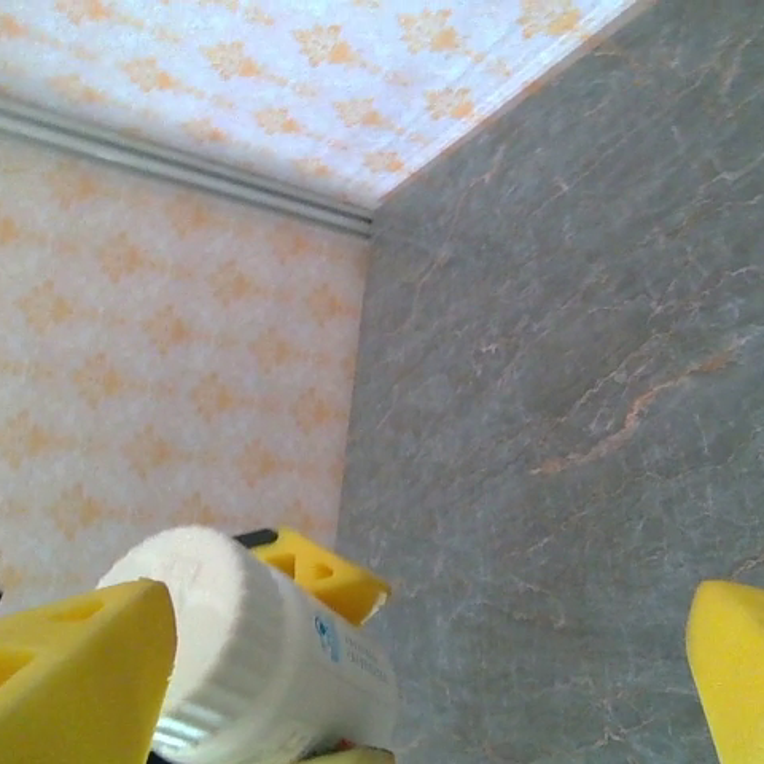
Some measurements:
(1) Checking alignment with the white bottle: does the arm go left or right? Format: JSON
Solution: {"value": "left"}
(2) Find how much the white bottle is above or below the end effector axis, per the wrist camera. (Unit: cm) Format: JSON Use signs: + is up.
Solution: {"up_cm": -3.9}
(3) Along the approach axis only, how far from the fingertips to the white bottle? (Unit: cm) Format: JSON
Solution: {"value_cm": 1.7}
